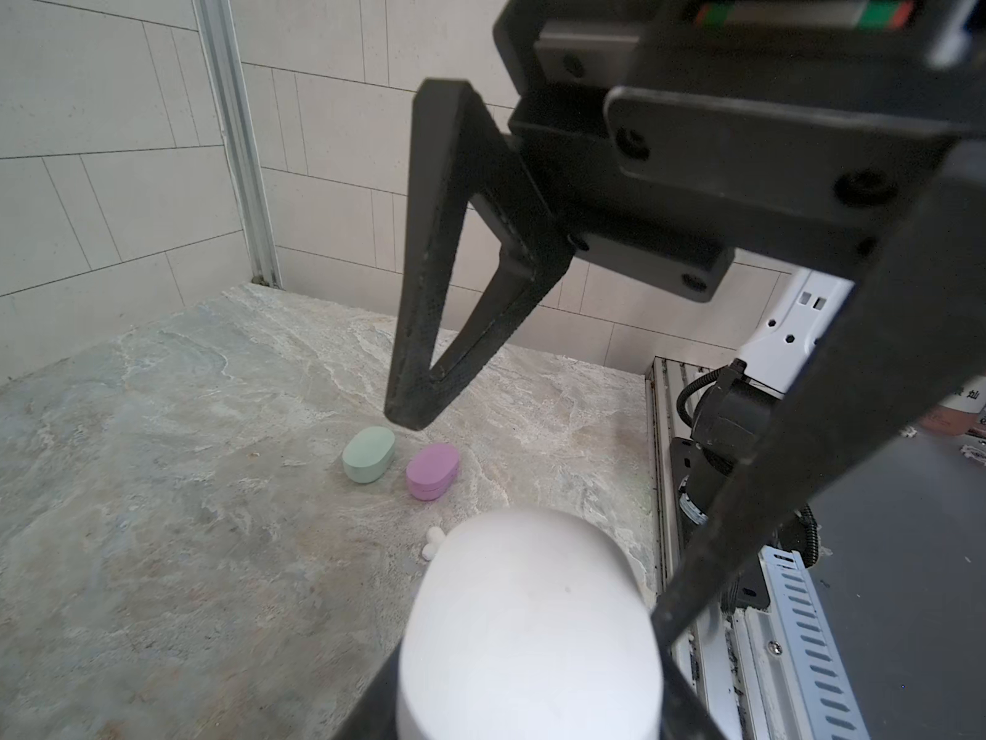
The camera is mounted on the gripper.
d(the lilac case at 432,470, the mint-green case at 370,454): 2.6 inches.
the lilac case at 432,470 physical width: 2.4 inches.
